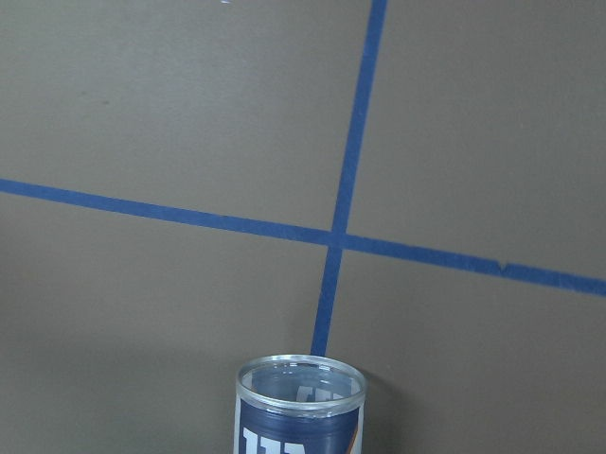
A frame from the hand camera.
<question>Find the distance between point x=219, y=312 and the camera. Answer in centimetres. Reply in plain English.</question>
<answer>Seen from the camera, point x=219, y=312 lies at a depth of 30.6 cm.</answer>
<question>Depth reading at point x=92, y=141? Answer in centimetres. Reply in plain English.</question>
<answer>The distance between the lens and point x=92, y=141 is 32.5 cm.</answer>
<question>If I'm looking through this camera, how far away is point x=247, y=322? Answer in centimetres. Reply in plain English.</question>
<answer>The camera depth at point x=247, y=322 is 30.2 cm.</answer>
